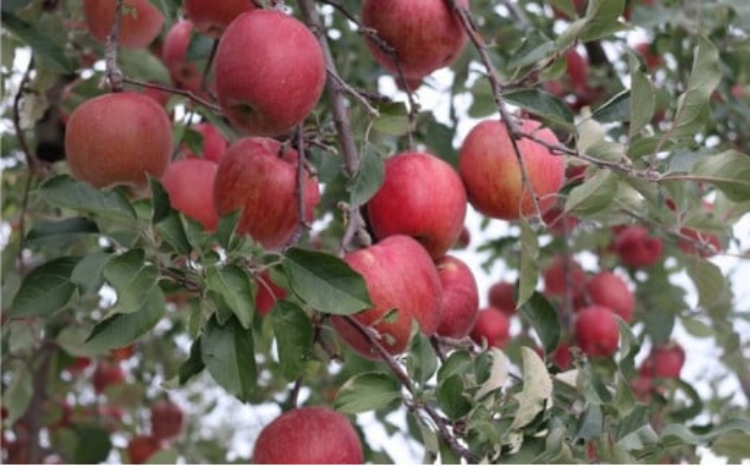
Planning a pinch grasp on the apple seen at [268, 72]: how wide is it in mm?
79mm

Set the gripper width for the green leaf seen at [325, 282]: how wide is it in mm?
37mm

What is the Euclidean distance between the green leaf seen at [325, 282] and the apple seen at [268, 72] in mm?
164mm

Distance of the green leaf seen at [325, 282] from the lens in mm?
1132mm

